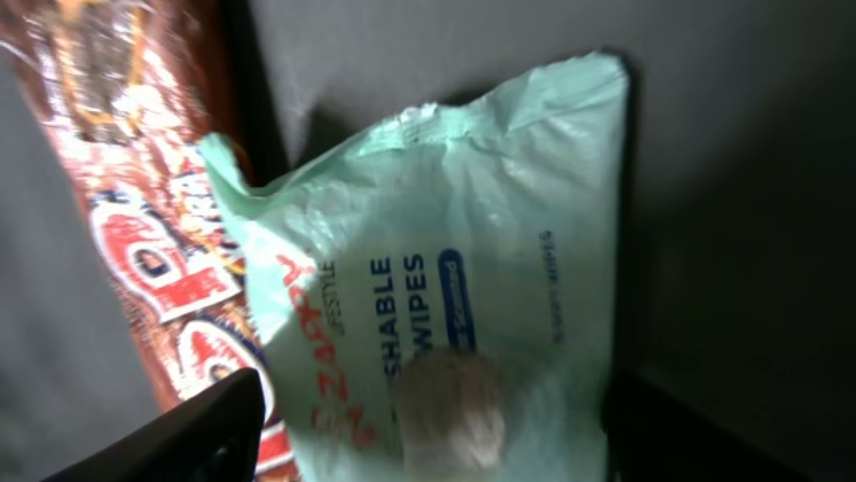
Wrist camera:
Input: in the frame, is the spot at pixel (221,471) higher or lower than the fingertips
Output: Lower.
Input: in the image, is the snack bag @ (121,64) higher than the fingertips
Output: Yes.
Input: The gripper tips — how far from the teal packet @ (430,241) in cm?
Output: Around 3.6 cm.
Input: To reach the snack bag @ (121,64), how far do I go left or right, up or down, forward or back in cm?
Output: 6.0 cm left, 6.6 cm up, 2.0 cm forward.
